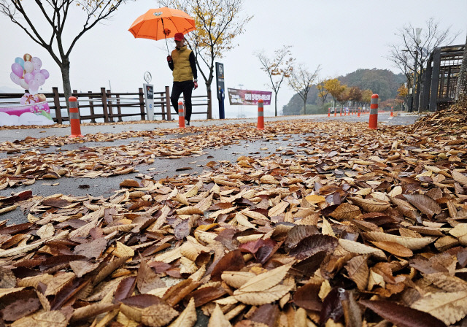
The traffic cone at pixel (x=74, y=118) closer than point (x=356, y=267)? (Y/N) N
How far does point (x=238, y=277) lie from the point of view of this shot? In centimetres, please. about 162 centimetres
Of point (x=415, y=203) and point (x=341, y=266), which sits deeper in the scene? point (x=415, y=203)
